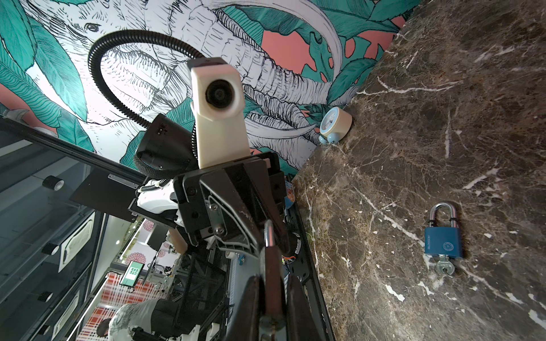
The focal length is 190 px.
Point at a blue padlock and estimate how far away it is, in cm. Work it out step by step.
Pixel: (442, 237)
Endpoints: (443, 202), (443, 255)
Size in the image = 255 − 202 = 53 px
Actual size ≈ 7.1 cm
Depth = focal length × actual size ÷ size in the image = 190 × 7.1 ÷ 53 = 25.5 cm
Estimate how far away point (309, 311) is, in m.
0.070
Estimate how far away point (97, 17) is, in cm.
49.7
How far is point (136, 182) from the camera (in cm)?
76.1
